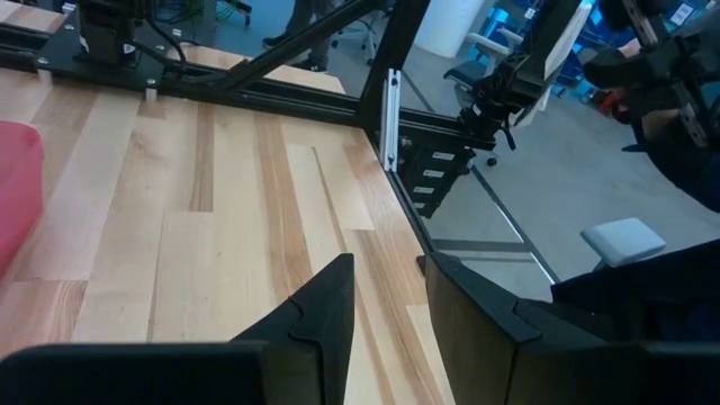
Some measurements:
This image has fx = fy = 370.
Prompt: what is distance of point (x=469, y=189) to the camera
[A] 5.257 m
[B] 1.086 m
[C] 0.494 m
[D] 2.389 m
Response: D

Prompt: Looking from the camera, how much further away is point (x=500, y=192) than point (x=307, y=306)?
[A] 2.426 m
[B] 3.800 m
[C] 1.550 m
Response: A

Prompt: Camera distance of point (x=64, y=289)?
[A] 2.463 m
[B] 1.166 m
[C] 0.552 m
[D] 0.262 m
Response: D

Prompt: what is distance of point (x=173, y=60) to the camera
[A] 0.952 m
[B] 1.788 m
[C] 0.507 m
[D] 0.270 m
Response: C

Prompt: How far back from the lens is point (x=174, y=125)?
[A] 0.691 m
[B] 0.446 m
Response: B

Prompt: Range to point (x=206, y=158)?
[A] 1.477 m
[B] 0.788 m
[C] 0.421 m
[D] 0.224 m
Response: C

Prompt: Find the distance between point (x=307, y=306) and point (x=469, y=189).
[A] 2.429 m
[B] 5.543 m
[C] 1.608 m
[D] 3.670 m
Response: A

